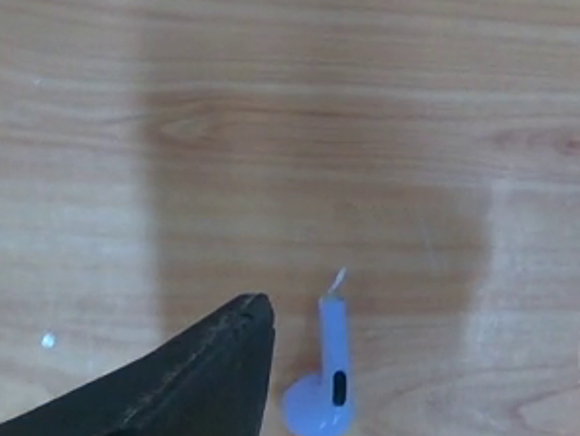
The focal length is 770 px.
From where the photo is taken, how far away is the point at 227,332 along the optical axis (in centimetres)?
12.6

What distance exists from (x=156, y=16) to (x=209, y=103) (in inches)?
0.81

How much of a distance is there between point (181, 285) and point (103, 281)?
17 millimetres

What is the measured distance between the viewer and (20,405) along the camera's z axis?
0.596 feet

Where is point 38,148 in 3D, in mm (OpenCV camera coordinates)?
(-52, -15, 172)

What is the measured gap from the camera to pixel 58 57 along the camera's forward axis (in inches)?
6.63

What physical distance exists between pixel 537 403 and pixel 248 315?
0.294 ft

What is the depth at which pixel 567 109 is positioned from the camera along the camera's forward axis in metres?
0.173

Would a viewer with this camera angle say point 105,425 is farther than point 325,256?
No

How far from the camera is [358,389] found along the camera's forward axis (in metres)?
0.184

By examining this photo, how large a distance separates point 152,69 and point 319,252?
0.175 feet

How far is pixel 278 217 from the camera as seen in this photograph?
6.91 inches

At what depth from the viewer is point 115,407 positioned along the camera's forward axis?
0.311 ft

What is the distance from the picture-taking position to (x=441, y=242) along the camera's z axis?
0.583ft

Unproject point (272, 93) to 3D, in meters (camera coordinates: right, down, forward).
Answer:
(-0.003, -0.027, 0.171)

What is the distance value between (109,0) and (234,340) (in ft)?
0.266

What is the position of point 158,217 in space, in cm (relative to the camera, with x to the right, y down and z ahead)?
(-2.8, 0.0, 17.5)

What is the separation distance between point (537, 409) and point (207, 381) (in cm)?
10.7

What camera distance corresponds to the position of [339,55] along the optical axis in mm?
170

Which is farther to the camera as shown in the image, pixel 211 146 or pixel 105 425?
pixel 211 146
